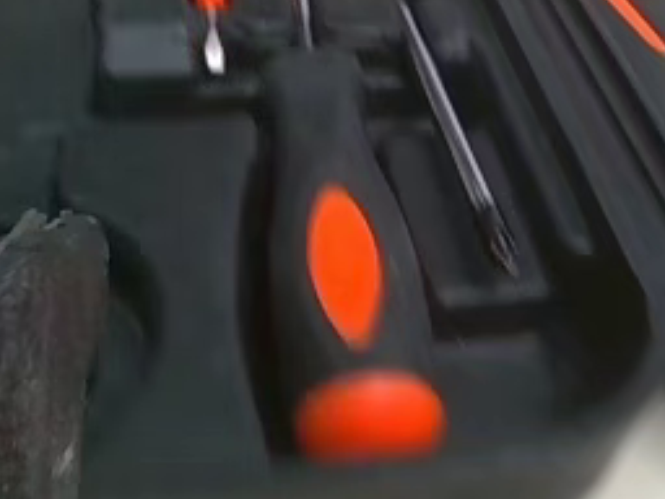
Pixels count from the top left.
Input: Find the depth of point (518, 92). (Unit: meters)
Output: 0.200 meters
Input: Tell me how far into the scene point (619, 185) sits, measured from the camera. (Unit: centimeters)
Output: 17.7 centimeters
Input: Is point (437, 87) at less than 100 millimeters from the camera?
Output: No
